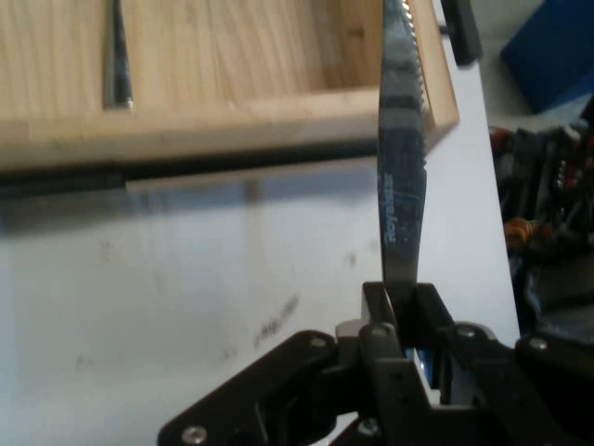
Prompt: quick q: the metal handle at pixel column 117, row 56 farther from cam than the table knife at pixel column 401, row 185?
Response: Yes

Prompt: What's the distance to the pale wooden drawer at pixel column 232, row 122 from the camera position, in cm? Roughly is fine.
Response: In this image, the depth of the pale wooden drawer at pixel column 232, row 122 is roughly 32 cm.

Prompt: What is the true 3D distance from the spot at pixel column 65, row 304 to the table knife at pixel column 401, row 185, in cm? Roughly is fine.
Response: Going straight from the spot at pixel column 65, row 304 to the table knife at pixel column 401, row 185 covers 29 cm.

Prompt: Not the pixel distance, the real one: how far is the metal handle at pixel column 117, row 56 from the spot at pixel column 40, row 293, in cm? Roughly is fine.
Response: The Euclidean distance from the metal handle at pixel column 117, row 56 to the spot at pixel column 40, row 293 measures 18 cm.

